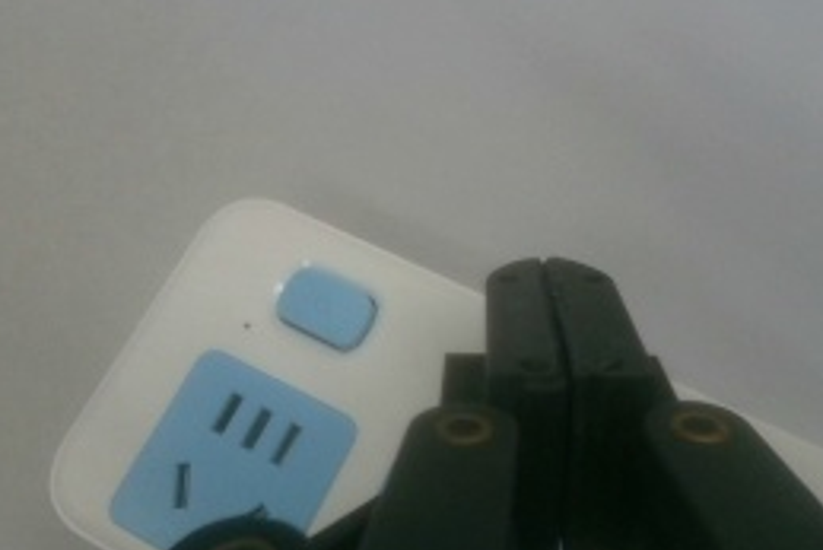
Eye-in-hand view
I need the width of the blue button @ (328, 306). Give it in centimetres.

1.3 centimetres.

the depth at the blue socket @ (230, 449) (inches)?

4.9 inches.

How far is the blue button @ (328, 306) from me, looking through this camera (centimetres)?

13.1 centimetres.

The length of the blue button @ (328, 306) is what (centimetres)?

1.9 centimetres.

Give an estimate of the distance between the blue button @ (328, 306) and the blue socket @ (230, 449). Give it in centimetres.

3.1 centimetres.

